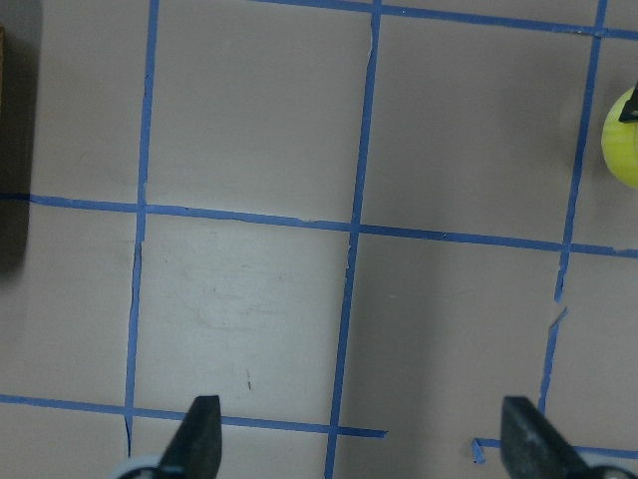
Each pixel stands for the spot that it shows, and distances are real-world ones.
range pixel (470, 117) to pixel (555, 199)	134 mm
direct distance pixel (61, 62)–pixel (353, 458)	554 mm
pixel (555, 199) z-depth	519 mm
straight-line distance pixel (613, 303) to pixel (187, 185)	503 mm
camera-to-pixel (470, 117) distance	509 mm
